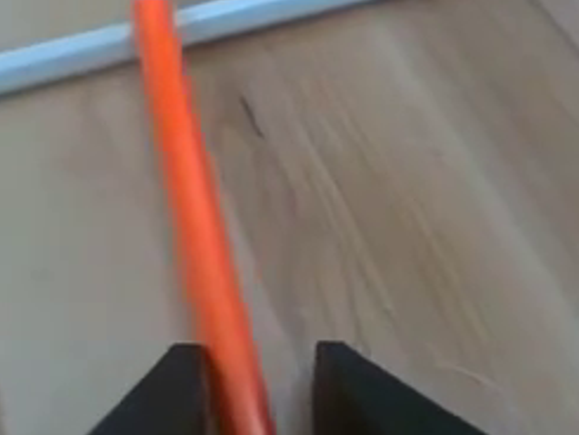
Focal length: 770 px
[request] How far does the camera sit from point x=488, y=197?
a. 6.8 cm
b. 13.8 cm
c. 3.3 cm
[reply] b.
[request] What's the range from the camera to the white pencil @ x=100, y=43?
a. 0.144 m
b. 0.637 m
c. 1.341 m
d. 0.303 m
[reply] a.
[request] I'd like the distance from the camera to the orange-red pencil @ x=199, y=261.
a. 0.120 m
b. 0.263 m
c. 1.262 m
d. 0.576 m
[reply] a.
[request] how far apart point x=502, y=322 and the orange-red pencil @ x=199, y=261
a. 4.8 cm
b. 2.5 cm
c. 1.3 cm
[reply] a.
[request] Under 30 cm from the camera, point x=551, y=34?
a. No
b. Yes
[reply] b.
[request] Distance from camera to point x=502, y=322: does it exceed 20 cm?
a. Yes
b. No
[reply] b.
